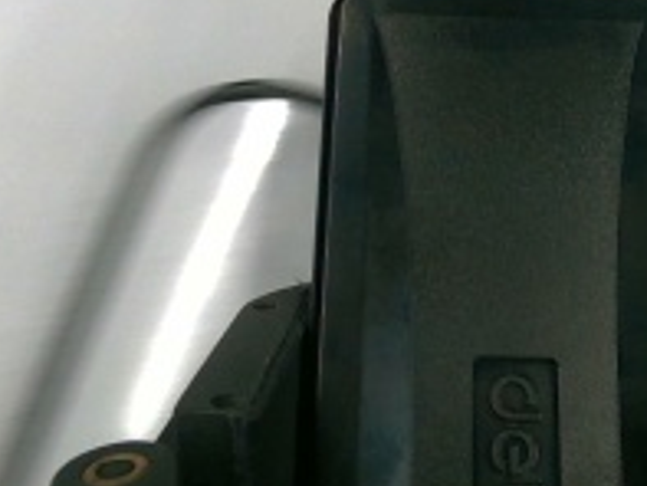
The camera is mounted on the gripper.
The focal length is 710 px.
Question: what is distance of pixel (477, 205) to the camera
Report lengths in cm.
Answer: 8.3 cm

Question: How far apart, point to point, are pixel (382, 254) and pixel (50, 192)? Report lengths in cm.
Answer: 8.0 cm

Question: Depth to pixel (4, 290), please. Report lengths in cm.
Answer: 13.3 cm

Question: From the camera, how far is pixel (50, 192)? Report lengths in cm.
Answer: 13.9 cm

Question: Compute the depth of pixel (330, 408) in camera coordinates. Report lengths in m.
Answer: 0.078 m

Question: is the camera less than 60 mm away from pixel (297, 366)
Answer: no

